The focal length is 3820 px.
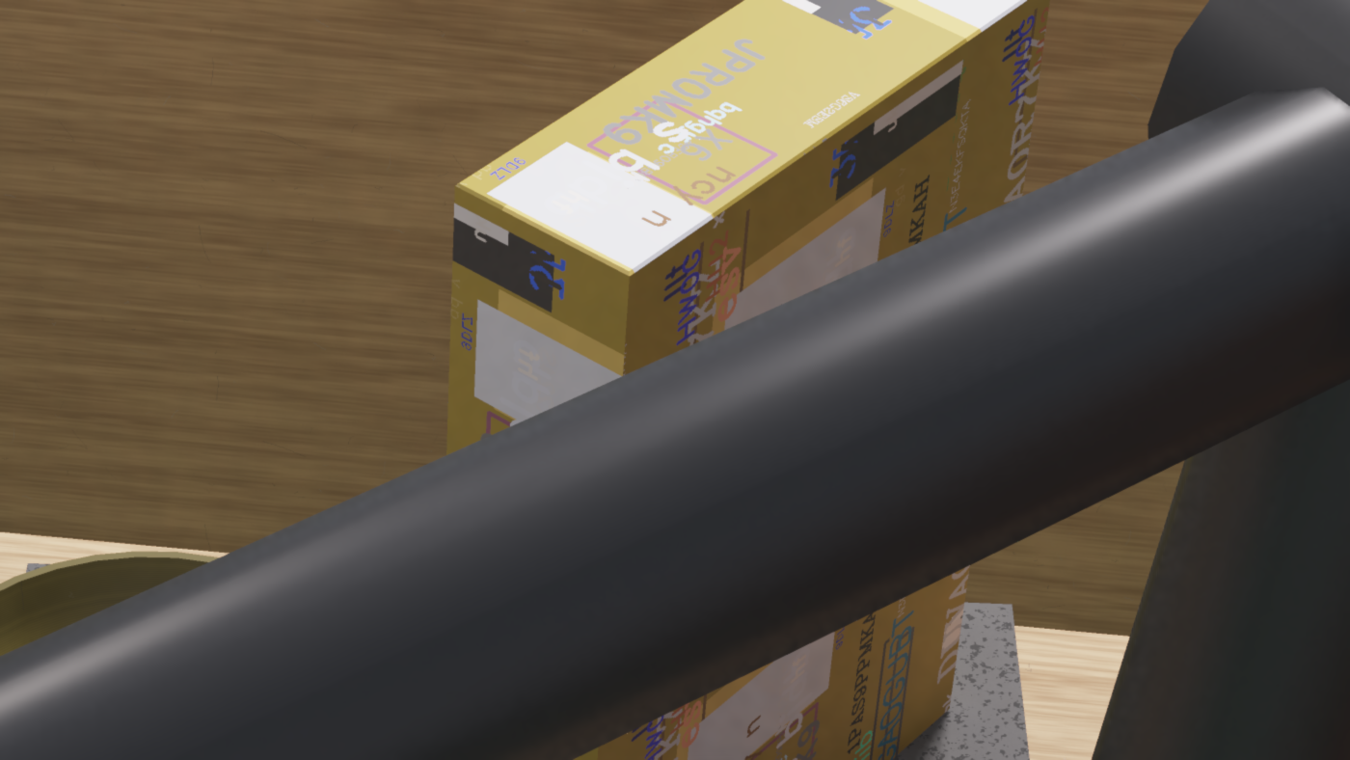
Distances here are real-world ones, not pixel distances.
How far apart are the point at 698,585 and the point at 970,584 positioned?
114.8 cm

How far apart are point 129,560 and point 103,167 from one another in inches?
18.22

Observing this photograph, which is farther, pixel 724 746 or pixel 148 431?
pixel 148 431

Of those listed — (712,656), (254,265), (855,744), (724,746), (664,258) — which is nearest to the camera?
(712,656)

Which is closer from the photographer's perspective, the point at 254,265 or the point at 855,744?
the point at 855,744

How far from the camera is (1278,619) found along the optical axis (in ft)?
2.46

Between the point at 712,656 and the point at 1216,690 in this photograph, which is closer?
the point at 712,656

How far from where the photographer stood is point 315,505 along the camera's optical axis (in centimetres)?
177.3

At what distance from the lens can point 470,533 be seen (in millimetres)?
626

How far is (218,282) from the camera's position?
169.8 cm

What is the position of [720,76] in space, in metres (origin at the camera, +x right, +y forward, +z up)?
(0.013, 1.051, 0.083)

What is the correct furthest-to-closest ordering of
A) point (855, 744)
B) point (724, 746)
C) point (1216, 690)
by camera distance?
point (855, 744) → point (724, 746) → point (1216, 690)

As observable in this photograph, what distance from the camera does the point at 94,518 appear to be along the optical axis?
178.7 cm

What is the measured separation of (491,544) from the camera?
62.6cm

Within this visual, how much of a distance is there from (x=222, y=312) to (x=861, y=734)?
56.8cm

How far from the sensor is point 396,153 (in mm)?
1649

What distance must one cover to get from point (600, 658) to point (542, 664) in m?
0.01

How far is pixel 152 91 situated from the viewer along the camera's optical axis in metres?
1.64

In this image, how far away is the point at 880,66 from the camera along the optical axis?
1.06 meters

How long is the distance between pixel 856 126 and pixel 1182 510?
30.1 centimetres

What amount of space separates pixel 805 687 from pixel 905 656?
6.3cm

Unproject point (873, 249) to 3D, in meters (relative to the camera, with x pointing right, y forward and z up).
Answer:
(0.056, 1.083, 0.037)

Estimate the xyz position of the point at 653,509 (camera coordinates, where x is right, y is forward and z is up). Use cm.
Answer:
(-0.4, 63.4, -2.2)
